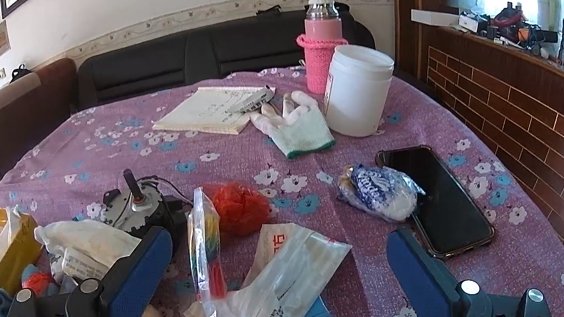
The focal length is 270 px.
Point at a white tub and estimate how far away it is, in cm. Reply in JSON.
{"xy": [358, 95], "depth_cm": 31.8}
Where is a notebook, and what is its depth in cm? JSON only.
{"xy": [213, 113], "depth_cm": 47.5}
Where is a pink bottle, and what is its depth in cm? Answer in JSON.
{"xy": [323, 47], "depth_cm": 43.8}
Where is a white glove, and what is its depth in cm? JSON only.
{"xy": [296, 121], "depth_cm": 34.6}
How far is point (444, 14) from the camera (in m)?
0.889
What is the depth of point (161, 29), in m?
1.477
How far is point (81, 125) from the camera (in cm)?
54.8
